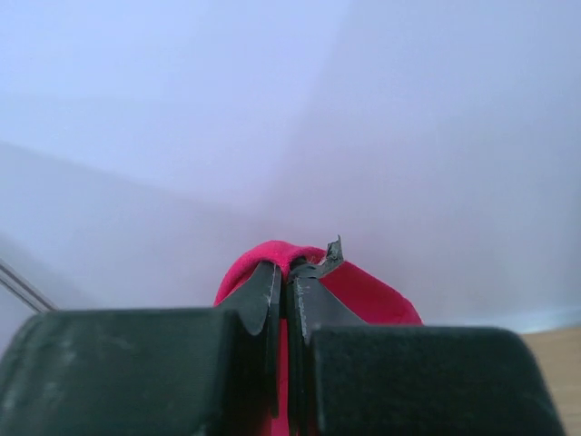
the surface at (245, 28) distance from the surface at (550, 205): 20.0 inches
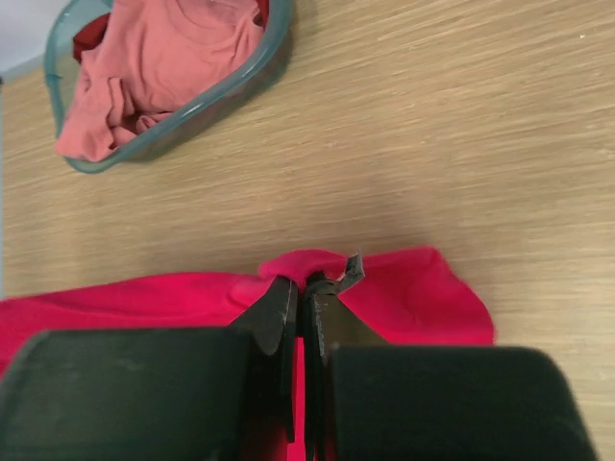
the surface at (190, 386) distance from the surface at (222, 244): 18.2 inches
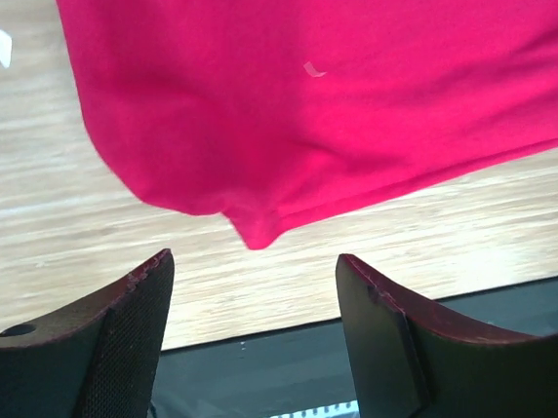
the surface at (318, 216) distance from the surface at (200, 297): 4.0 inches
